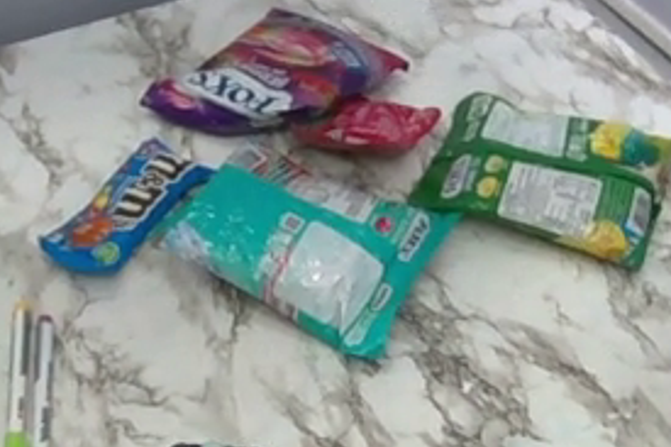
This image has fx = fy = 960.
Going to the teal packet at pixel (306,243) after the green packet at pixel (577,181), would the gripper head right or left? left
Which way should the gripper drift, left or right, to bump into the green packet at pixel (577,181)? right
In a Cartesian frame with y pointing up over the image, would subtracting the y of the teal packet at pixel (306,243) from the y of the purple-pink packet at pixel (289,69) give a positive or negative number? positive
